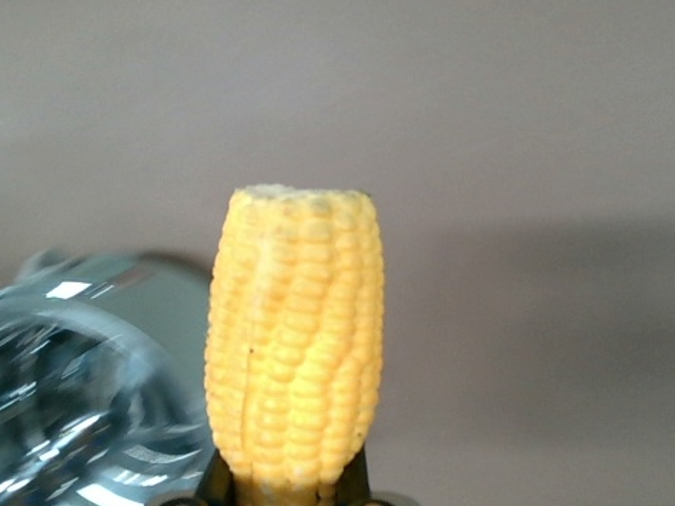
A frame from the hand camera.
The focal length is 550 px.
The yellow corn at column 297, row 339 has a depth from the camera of 12.5 centimeters.
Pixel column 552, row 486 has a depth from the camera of 43.2 centimeters.
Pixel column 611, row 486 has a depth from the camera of 42.4 centimeters.
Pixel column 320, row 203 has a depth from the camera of 12.8 centimeters.
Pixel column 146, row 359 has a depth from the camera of 33.7 centimeters.
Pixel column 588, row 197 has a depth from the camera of 38.7 centimeters.
